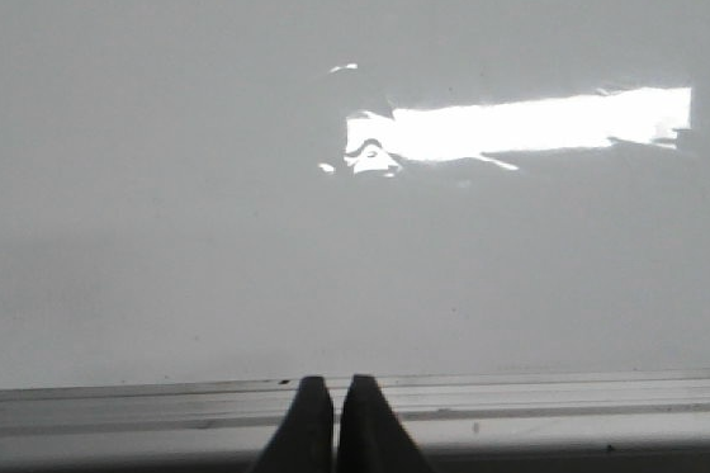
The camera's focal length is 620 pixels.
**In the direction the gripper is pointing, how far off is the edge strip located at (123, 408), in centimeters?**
Estimated 3.6 cm.

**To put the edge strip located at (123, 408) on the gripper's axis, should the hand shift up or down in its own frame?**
The gripper should go down.

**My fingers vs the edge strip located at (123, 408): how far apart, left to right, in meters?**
It's 0.053 m left.

